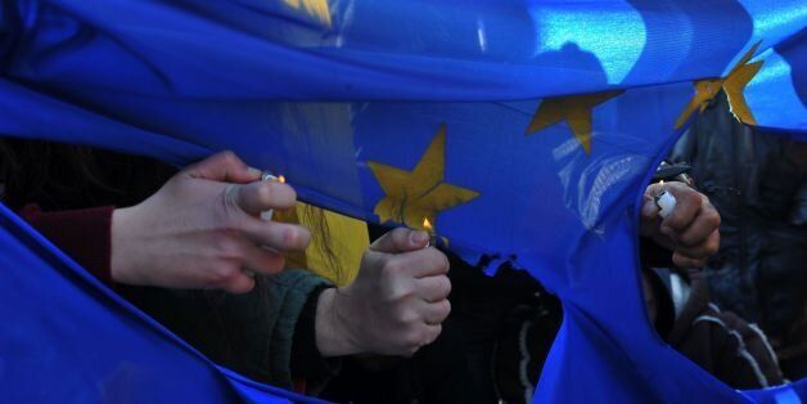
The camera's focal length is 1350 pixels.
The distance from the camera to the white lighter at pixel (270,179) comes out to 112.5 centimeters.
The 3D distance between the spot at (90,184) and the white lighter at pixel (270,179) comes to 19.5 centimeters.
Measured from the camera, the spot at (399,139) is 120.9 centimeters away.
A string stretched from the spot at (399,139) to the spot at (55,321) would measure 33.8 centimeters.
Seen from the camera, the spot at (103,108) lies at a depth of 113.4 centimeters.
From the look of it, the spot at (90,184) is 121.7 centimeters from the camera.
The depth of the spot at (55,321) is 109.7 centimeters.
